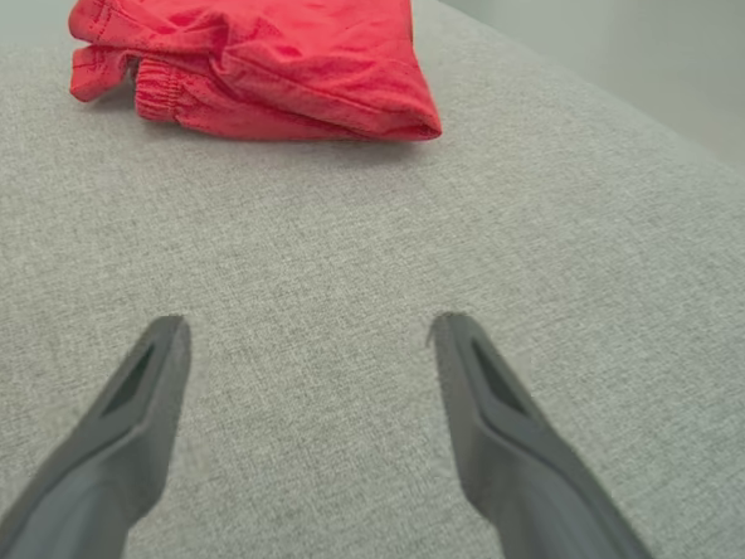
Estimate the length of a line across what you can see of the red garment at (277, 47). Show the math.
Physical size ≈ 14.4 cm
Opposite edges: (86, 47), (412, 47)
Apparent size = 412 - 86 = 326 px
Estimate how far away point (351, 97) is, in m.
0.238
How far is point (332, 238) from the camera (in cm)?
22.6
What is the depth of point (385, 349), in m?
0.194
